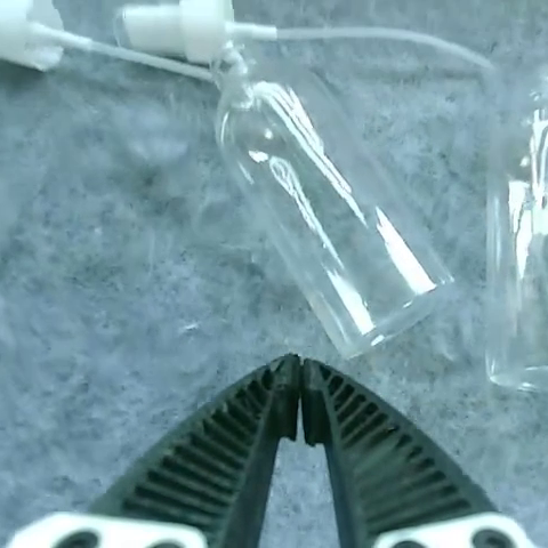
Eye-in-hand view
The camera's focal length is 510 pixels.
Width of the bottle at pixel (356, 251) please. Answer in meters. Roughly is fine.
0.05 m.

